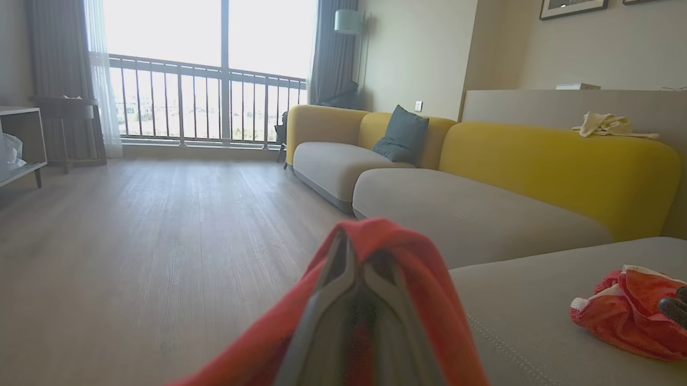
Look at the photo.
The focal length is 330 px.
Give me the range from the camera to the yellow-backed sofa at pixel (544, 161).
[A] 0.401 meters
[B] 0.708 meters
[C] 1.249 meters
[D] 2.205 meters
Answer: C
Please tell me the depth of pixel (664, 223) as seen from the camera.
[A] 1.061 meters
[B] 0.530 meters
Answer: A
Depth of pixel (497, 73) from the viewer?
[A] 0.514 meters
[B] 2.047 meters
[C] 4.085 meters
[D] 1.026 meters
Answer: B
Report the depth value at pixel (610, 123).
[A] 1.143 meters
[B] 1.876 meters
Answer: A
What's the range from the camera to pixel (181, 27)?
[A] 2.878 meters
[B] 1.532 meters
Answer: A
